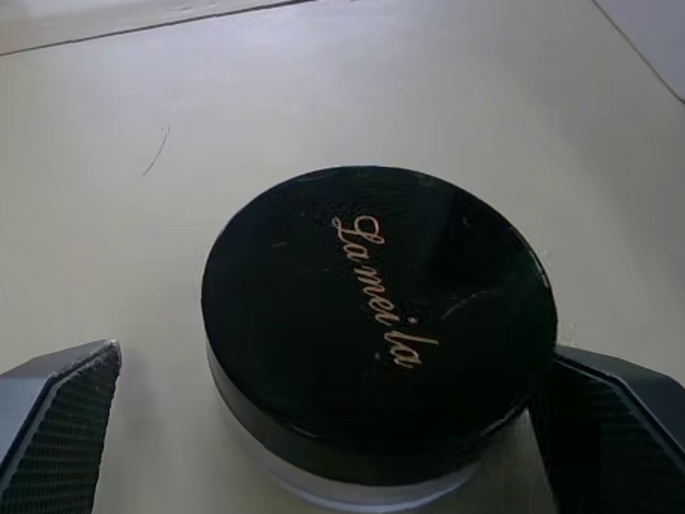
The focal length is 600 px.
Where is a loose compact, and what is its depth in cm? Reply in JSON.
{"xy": [377, 323], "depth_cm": 7.9}
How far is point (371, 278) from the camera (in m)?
0.082
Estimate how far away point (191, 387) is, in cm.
10.6
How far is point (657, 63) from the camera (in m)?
0.154
